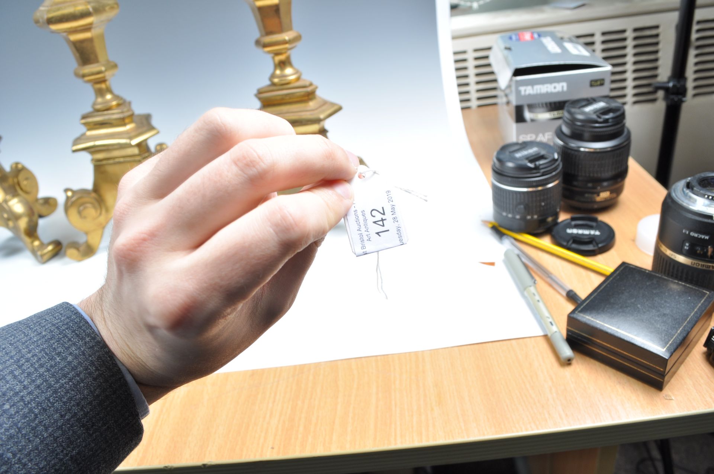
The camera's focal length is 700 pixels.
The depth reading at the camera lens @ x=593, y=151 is 26 in.
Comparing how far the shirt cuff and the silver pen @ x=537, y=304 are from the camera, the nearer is the shirt cuff.
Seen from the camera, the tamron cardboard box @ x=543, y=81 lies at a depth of 29 in.
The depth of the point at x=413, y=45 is 37 in.
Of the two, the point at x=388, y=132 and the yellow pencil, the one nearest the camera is the yellow pencil.
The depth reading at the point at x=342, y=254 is 27 in.
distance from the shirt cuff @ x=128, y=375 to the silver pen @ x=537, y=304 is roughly 13 in
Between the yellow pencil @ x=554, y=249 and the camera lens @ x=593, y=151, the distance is 4 in.
